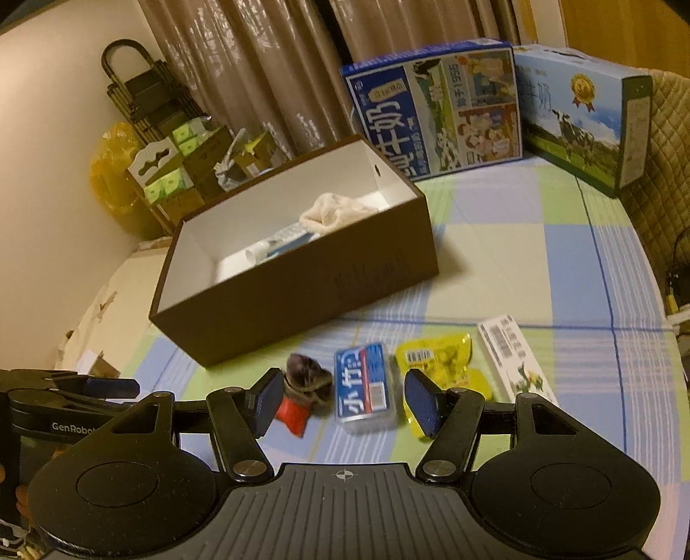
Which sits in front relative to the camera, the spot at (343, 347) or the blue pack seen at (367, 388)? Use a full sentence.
Between the spot at (343, 347) and the blue pack seen at (367, 388), the one closer to the camera is the blue pack seen at (367, 388).
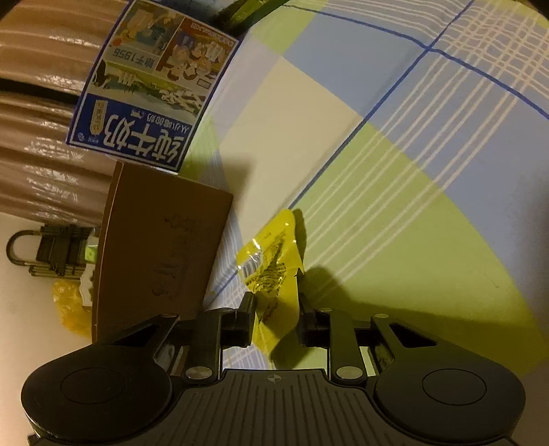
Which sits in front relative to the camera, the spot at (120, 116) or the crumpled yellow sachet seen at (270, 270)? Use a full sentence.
Between the spot at (120, 116) and the crumpled yellow sachet seen at (270, 270), the one closer to the camera is the crumpled yellow sachet seen at (270, 270).
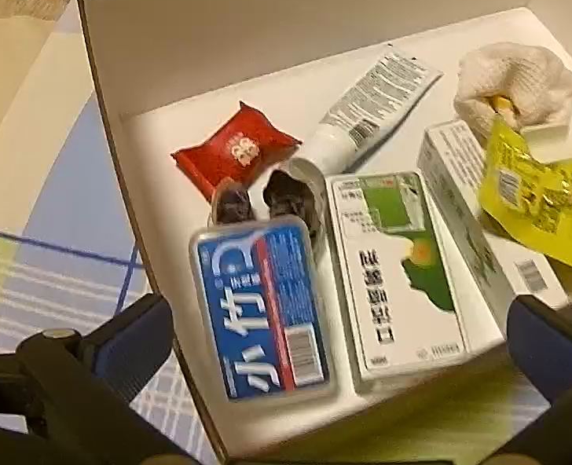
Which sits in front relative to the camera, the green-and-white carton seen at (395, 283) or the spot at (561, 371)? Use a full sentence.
Between the green-and-white carton seen at (395, 283) and the spot at (561, 371), the one closer to the camera is the spot at (561, 371).
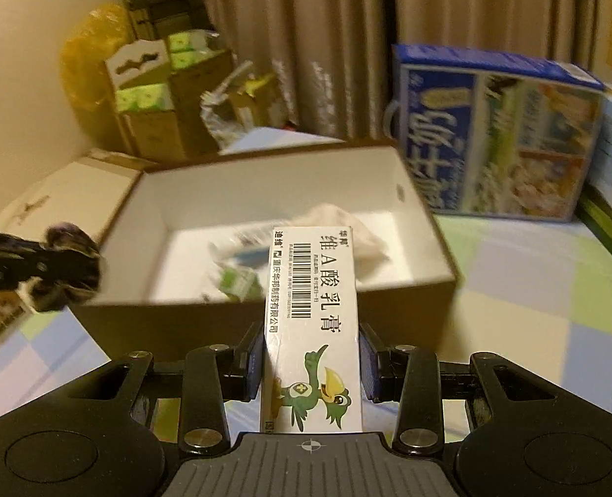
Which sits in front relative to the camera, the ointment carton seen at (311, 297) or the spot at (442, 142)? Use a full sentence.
Between the ointment carton seen at (311, 297) and the spot at (442, 142), the one closer to the camera is the ointment carton seen at (311, 297).
